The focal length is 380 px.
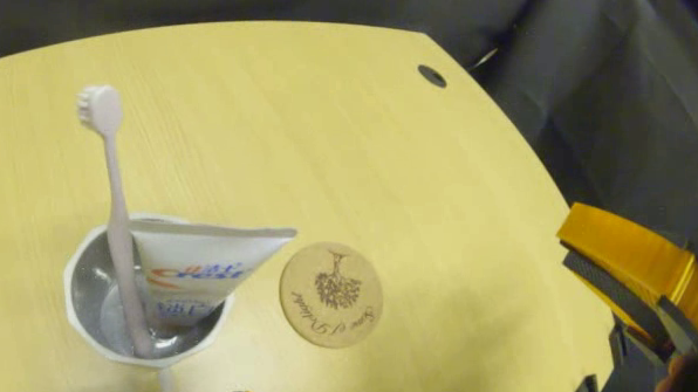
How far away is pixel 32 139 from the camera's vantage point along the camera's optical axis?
0.888ft

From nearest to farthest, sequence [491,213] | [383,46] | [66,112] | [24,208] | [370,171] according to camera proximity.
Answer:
1. [24,208]
2. [66,112]
3. [370,171]
4. [491,213]
5. [383,46]

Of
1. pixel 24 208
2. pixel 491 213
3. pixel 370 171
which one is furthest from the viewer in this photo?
pixel 491 213

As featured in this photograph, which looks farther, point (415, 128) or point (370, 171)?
point (415, 128)

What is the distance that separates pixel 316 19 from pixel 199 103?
1.375ft

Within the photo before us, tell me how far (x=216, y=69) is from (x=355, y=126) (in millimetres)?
195

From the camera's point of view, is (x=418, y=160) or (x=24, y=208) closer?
(x=24, y=208)

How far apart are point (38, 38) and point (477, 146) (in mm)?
702

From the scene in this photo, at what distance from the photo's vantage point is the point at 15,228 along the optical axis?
220 mm

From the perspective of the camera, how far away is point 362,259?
36.9 centimetres

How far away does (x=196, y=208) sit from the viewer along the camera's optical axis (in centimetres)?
31.5

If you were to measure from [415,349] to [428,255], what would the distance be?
0.12 meters

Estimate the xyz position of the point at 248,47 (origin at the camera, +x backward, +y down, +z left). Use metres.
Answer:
(-0.496, -0.248, 0.124)

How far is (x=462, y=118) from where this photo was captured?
635mm

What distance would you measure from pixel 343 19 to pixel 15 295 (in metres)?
0.78

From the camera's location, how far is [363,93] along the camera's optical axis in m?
0.54

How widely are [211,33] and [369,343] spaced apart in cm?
50.4

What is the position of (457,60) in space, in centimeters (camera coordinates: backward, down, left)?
(-104.9, -45.7, -36.6)

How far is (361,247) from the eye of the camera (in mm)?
378

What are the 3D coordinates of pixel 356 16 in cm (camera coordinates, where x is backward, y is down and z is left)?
(-73.0, -42.9, -5.5)

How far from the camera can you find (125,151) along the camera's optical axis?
1.027 ft

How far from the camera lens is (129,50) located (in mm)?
400

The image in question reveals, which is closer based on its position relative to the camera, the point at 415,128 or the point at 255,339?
the point at 255,339
